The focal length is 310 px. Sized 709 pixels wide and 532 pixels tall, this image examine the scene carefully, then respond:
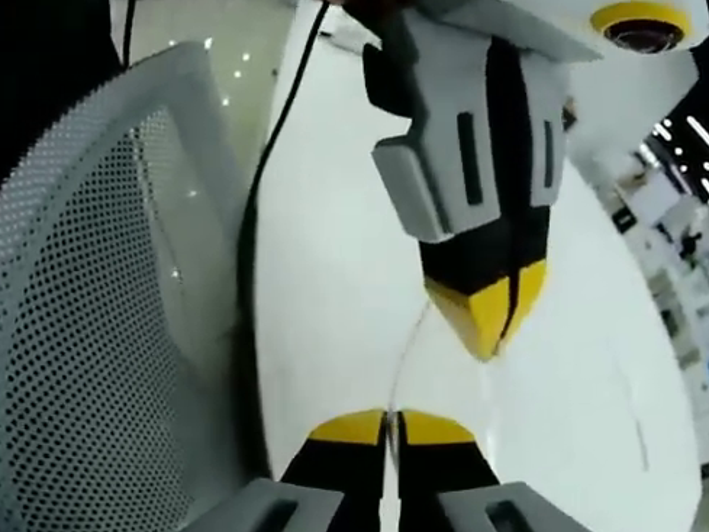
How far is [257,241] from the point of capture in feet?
0.84

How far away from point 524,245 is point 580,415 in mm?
354

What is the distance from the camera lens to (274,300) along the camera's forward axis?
23.3 cm

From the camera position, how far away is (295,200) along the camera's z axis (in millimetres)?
298

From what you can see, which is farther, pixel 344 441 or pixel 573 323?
pixel 573 323

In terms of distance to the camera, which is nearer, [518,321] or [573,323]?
[518,321]

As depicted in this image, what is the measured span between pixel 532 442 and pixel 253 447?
0.27m

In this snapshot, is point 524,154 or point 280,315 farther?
point 280,315

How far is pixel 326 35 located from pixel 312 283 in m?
0.77

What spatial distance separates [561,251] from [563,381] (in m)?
0.29

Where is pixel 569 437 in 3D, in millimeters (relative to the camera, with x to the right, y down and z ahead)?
(249, 210, 259)

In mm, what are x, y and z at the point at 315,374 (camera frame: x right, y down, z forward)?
(-29, 79, 213)

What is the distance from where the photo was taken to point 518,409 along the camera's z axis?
0.26 m

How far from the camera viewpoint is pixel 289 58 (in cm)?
50.9

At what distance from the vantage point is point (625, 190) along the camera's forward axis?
163.4 cm

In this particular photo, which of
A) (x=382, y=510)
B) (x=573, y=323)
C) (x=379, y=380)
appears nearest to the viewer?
(x=382, y=510)

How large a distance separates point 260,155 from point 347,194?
0.364ft

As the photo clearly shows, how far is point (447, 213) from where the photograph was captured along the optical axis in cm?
8.1

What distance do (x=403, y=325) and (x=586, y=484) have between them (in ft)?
1.07

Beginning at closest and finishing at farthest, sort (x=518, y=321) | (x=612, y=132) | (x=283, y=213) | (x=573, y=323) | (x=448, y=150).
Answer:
(x=448, y=150)
(x=518, y=321)
(x=283, y=213)
(x=573, y=323)
(x=612, y=132)

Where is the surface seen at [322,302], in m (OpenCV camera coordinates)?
(-0.026, 0.030, 0.249)

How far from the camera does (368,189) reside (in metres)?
0.35

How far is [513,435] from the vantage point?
239 millimetres
